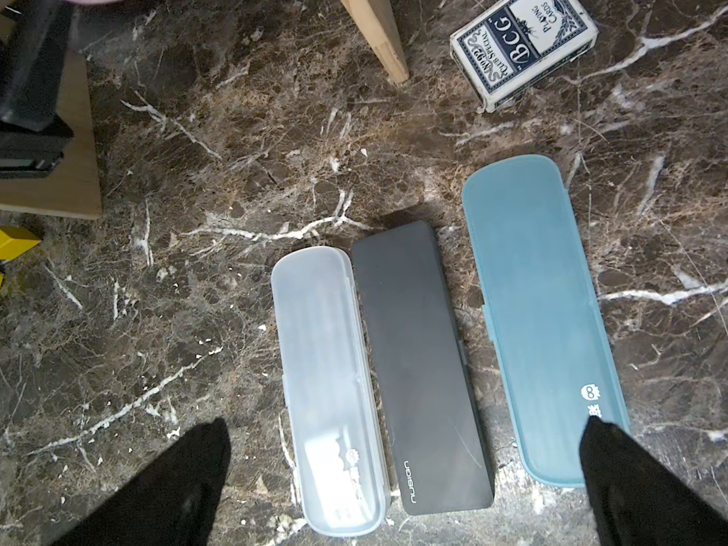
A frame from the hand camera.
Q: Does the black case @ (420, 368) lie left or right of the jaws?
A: Going by the photo, right.
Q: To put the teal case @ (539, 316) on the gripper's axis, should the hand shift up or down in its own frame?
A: In the end effector's frame, the vertical direction toward the teal case @ (539, 316) is down.
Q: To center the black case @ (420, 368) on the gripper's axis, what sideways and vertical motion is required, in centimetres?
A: Go 1 cm to the right and 13 cm down.
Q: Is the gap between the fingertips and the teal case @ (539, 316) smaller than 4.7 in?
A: No
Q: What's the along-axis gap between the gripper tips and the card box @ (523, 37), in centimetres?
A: The card box @ (523, 37) is 25 cm ahead.
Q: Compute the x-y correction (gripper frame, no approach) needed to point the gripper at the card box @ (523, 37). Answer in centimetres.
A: The alignment correction needed for the card box @ (523, 37) in the gripper frame is 9 cm to the right and 8 cm up.
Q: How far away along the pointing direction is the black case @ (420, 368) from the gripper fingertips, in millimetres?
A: 143 mm in the pointing direction.
